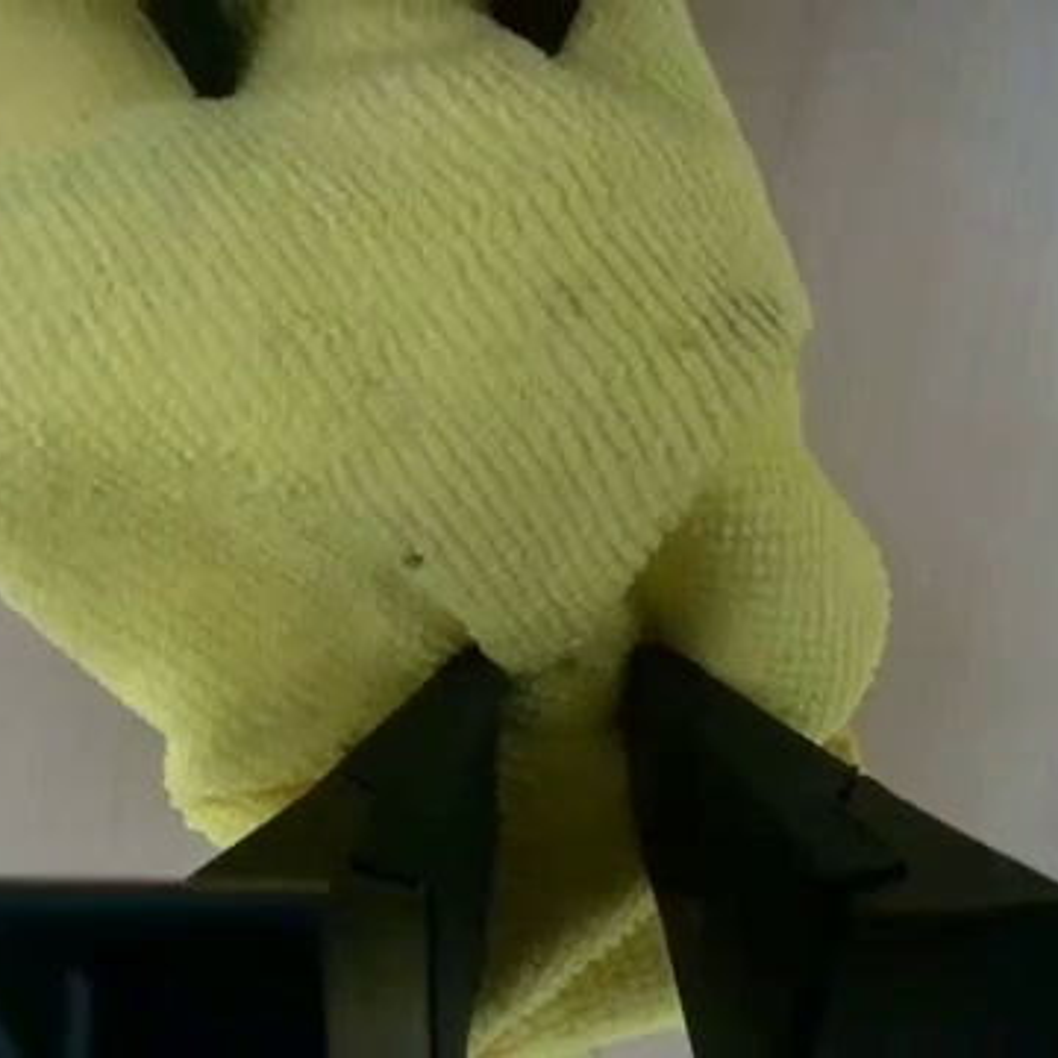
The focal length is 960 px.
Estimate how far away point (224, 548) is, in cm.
9.2
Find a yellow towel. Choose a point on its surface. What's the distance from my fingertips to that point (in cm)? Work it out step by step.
Where the fingertips would meet: pixel (566, 705), depth ≈ 11.0 cm
Yellow towel: pixel (386, 386), depth ≈ 8.7 cm
Forward = object depth - fingertip depth = 8.7 - 11.0 = -2.3 cm
Right of the fingertips ≈ -1.8 cm
Down from the fingertips ≈ -3.3 cm
Straight-line distance = √(forward² + right² + down²) = √((-2.3)² + (-1.8)² + (-3.3)²) = 4.4 cm
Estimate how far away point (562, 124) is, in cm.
8.4
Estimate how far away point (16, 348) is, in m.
0.087
